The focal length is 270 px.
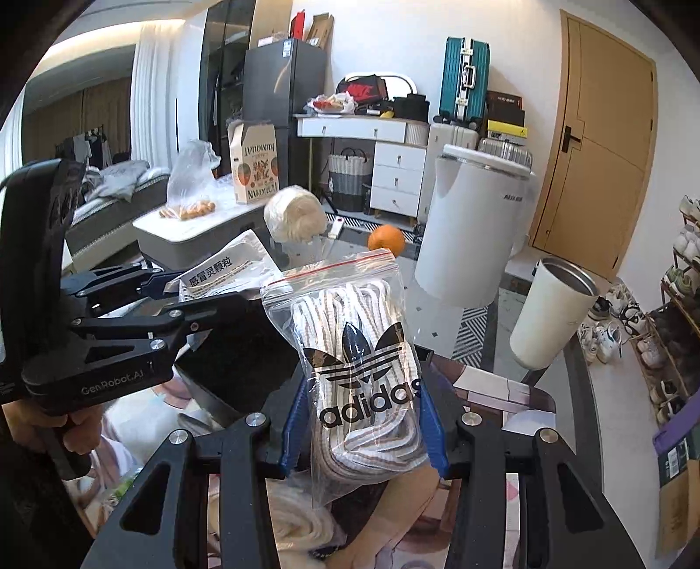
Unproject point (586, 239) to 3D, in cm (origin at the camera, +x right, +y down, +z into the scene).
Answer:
(184.1, -52.8, 159.7)

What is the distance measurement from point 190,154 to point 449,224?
100.2 centimetres

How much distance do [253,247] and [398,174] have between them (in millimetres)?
1680

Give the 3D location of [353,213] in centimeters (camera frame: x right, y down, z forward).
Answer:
(-7.4, -68.7, 199.1)

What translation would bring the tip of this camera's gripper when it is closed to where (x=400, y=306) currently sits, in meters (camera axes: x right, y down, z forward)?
(0.018, -0.035, 0.003)

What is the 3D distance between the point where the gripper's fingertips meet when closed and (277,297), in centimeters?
6.3

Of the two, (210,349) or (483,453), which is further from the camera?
(210,349)

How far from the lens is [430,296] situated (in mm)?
409

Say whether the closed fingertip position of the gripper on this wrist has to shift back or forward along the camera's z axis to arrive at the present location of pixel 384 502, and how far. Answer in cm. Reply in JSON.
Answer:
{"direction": "forward", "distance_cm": 4.2}

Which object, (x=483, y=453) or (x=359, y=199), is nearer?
(x=483, y=453)

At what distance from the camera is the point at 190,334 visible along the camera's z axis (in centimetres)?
12.6

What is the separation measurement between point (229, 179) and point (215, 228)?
0.45m

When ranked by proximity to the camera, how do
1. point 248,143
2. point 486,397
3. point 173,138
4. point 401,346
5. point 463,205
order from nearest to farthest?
point 401,346 → point 486,397 → point 463,205 → point 248,143 → point 173,138

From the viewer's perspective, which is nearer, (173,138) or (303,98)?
(303,98)

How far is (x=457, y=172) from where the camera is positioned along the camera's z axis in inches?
11.91

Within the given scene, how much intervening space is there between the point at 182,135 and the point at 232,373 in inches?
133.26

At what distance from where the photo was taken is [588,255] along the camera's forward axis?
1.65 m

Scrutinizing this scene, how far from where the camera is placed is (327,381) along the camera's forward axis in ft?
0.36

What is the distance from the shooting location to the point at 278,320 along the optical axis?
138 mm

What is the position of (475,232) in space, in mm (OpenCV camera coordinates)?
(151, -94, 329)

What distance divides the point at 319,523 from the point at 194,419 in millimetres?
114

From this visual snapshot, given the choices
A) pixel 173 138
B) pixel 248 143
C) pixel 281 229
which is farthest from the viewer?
pixel 173 138

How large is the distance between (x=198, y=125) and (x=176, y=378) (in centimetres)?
305.8

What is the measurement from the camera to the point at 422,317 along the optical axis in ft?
1.20

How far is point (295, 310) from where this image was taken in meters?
0.14

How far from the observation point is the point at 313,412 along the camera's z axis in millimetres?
103

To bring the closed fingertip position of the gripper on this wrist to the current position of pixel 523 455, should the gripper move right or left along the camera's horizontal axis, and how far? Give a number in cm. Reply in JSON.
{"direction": "right", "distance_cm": 4.9}
